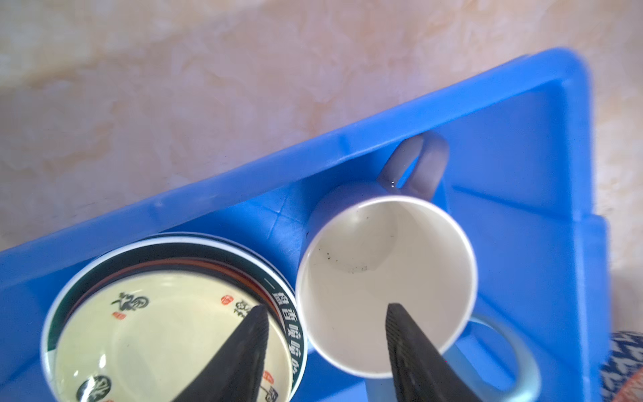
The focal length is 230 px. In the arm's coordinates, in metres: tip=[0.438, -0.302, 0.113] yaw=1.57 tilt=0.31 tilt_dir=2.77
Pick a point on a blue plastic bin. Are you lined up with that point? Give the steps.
Blue plastic bin: at (532, 183)
Where the gripper would land: (307, 234)
Gap right in the picture ≈ 0.125 m
Gap up in the picture ≈ 0.049 m
Picture right, in the arm's axes = (cos(yaw), sin(yaw)) = (cos(1.57), sin(1.57)) = (0.001, 1.000)
Picture up, in the arm's axes = (-sin(yaw), cos(yaw)) = (-1.000, 0.001)
Move = gap right × picture right + gap up × picture up = 0.125 × (0.001, 1.000) + 0.049 × (-1.000, 0.001) = (-0.049, 0.125) m
Goal = tip + move = (0.438, -0.302) + (-0.049, 0.125) = (0.389, -0.177) m
Length of the move = √((-0.049)² + 0.125²) = 0.134 m
Lined up (within 0.02 m)? 0.134 ≥ 0.02, so no
